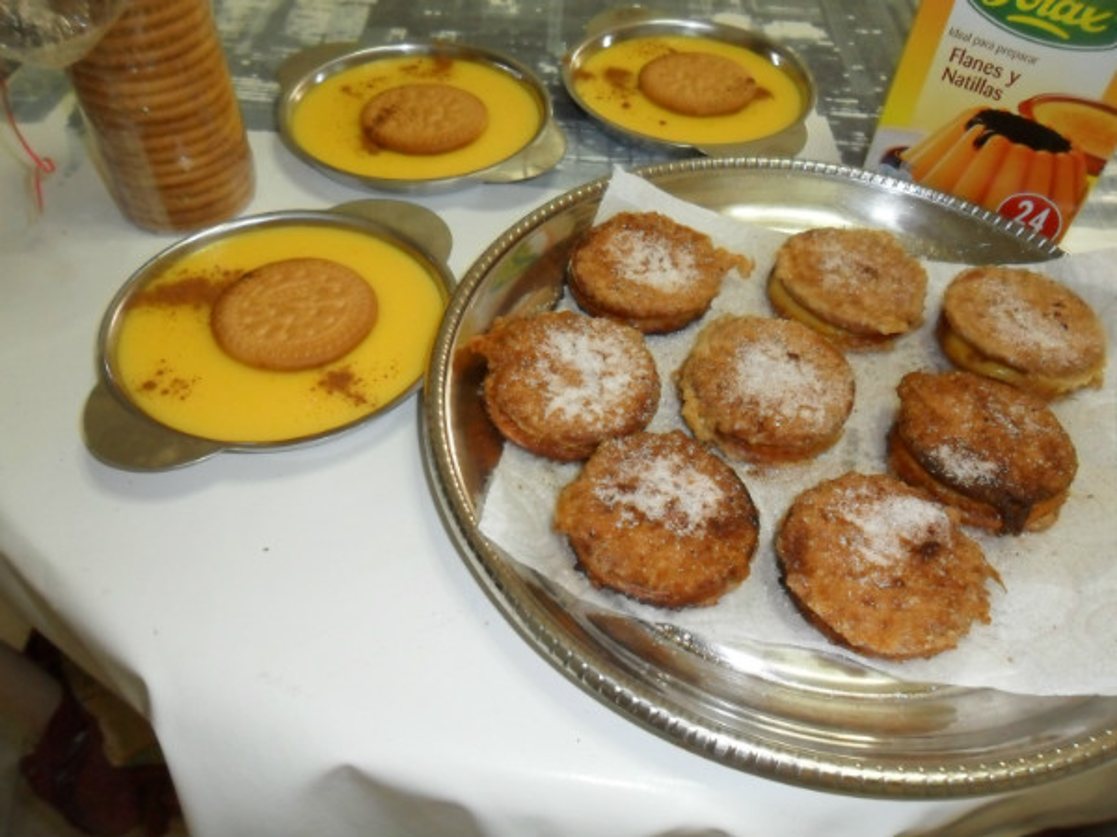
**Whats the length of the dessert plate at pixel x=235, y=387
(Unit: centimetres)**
15.2 centimetres

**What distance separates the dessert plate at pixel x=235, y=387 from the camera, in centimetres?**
42.3 centimetres

